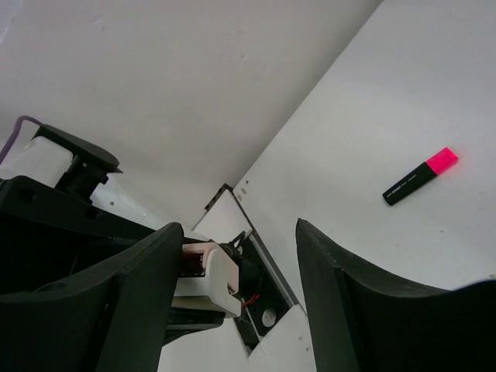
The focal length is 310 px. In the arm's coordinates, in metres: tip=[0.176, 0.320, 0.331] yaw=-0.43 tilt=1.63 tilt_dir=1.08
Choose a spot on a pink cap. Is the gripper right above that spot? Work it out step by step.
Pink cap: at (445, 158)
Spot straight below the gripper: (464, 359)
Error right in the image ~ 0.088 m, ignoring height (the point only appears left of the landing spot because of the viewpoint)
Error up in the image ~ 0.215 m
Image right, in the arm's axes = (cos(yaw), sin(yaw)) = (cos(-0.43), sin(-0.43)) = (0.909, -0.417)
Image up, in the arm's axes = (-sin(yaw), cos(yaw)) = (0.417, 0.909)
Move = error right * image right + error up * image up = 0.088 * (0.909, -0.417) + 0.215 * (0.417, 0.909) = (0.170, 0.159) m
Target = tip + move = (0.176, 0.320) + (0.170, 0.159) = (0.346, 0.479) m
Distance to move = sqrt(0.170**2 + 0.159**2) = 0.233 m
Lined up (within 0.02 m)? 0.233 >= 0.02, so no
